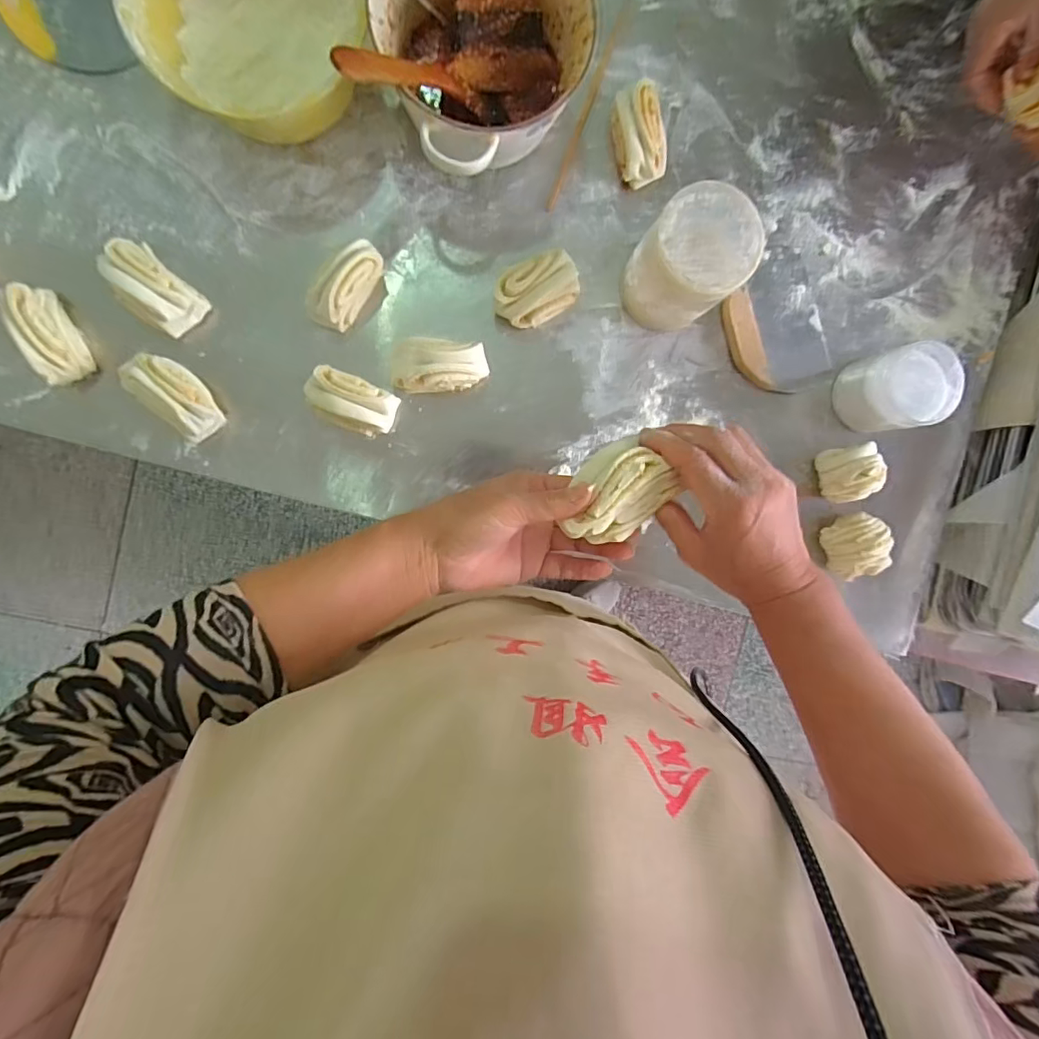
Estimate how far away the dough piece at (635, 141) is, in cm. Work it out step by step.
Edge pixels: (630, 85), (646, 186)
Real size ~ 10.6 cm
Size in pixels = sqrt((646 - 630)**2 + (186 - 85)**2) = 102 px
Focal length ~ 540 px
Depth = focal length * real size / size in pixels = 540 * 10.6 / 102 = 56.1 cm
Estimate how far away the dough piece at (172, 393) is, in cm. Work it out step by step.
Edge pixels: (130, 359), (219, 430)
Real size ~ 11.4 cm
Size in pixels = sqrt((219 - 130)**2 + (430 - 359)**2) = 114 px
Depth = focal length * real size / size in pixels = 540 * 11.4 / 114 = 54.0 cm
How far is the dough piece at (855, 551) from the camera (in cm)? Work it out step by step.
Edge pixels: (818, 542), (894, 542)
Real size ~ 8.6 cm
Size in pixels = 894 - 818 = 76 px
Depth = focal length * real size / size in pixels = 540 * 8.6 / 76 = 61.1 cm
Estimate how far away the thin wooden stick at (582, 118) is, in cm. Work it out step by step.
Edge pixels: (626, 0), (548, 212)
Real size ~ 24.0 cm
Size in pixels = sqrt((626 - 548)**2 + (212 - 0)**2) = 226 px
Depth = focal length * real size / size in pixels = 540 * 24.0 / 226 = 57.3 cm
